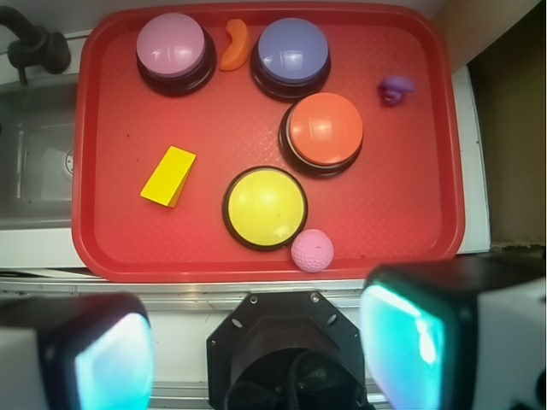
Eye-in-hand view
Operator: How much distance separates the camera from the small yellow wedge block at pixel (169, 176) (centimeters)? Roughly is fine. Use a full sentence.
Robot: Relative to the camera, the small yellow wedge block at pixel (169, 176) sits at a depth of 28 centimeters.
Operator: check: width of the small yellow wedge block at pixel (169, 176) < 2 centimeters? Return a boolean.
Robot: False
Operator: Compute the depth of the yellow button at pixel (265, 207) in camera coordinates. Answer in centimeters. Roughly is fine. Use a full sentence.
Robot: Relative to the camera, the yellow button at pixel (265, 207) sits at a depth of 26 centimeters.
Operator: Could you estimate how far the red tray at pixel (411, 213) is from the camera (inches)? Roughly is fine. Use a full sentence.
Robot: The red tray at pixel (411, 213) is at a depth of 12 inches.
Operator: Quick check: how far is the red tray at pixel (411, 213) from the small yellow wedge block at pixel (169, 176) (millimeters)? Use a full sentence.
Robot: The actual distance between the red tray at pixel (411, 213) and the small yellow wedge block at pixel (169, 176) is close to 256 millimeters.
